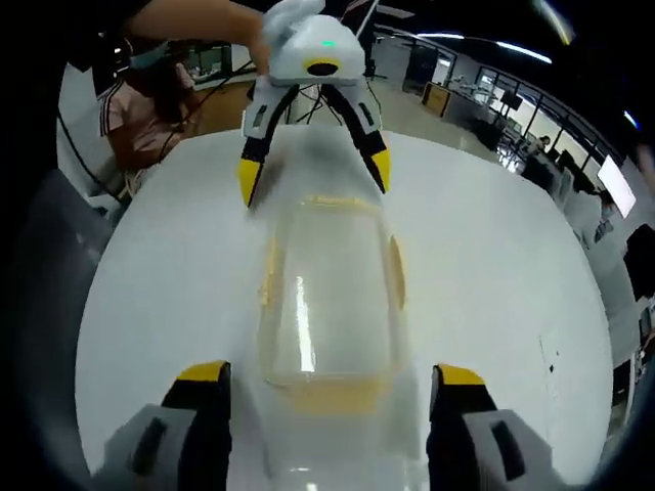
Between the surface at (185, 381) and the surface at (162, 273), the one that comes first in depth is the surface at (185, 381).
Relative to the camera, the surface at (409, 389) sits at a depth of 5.4 inches.
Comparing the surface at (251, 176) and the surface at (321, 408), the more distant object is the surface at (251, 176).
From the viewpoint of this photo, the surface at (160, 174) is 10.3 inches away.
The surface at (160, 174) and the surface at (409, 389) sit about 17.7 inches from each other.
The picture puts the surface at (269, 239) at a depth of 8.0 inches.
